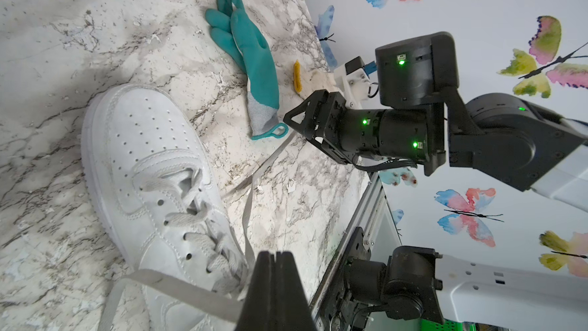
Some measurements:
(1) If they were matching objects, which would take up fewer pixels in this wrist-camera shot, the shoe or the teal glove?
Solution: the teal glove
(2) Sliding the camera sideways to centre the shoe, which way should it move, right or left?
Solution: left
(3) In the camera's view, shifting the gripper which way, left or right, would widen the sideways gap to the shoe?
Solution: right
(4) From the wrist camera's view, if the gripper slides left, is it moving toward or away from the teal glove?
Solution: toward
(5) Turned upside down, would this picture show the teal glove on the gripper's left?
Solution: no
